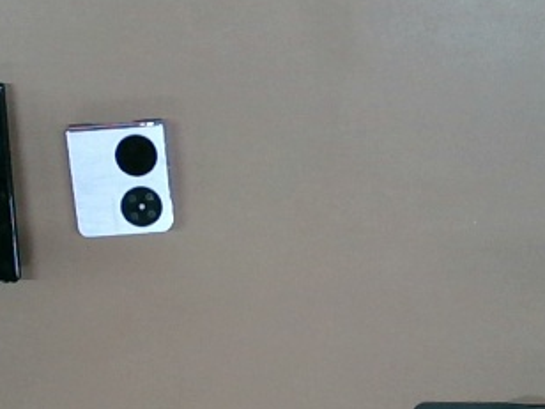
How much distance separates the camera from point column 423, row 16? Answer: 20.4 inches
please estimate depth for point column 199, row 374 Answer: 22.6 inches
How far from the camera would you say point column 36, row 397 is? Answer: 22.4 inches
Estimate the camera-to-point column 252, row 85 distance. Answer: 20.5 inches
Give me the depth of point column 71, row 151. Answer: 20.1 inches
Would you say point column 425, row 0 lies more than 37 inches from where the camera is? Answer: no
